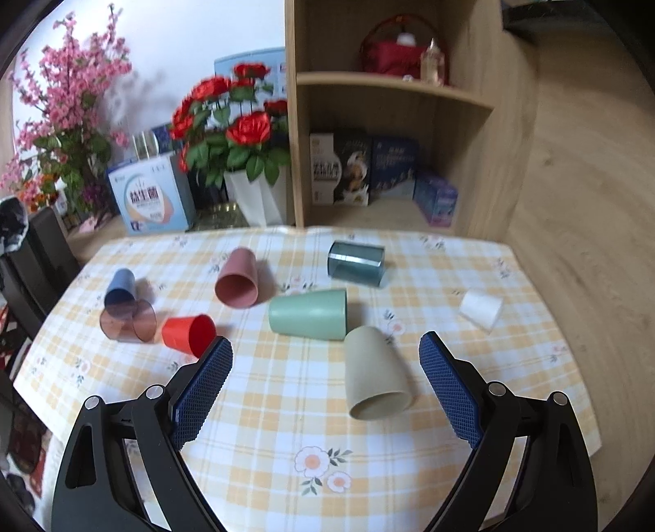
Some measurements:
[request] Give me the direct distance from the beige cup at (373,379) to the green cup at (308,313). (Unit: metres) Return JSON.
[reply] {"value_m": 0.125}
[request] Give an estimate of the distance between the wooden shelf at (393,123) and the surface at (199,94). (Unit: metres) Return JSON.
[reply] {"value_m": 0.611}
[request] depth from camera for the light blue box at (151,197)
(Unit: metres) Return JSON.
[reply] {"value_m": 0.610}
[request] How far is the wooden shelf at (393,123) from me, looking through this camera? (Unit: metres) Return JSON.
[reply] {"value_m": 0.705}
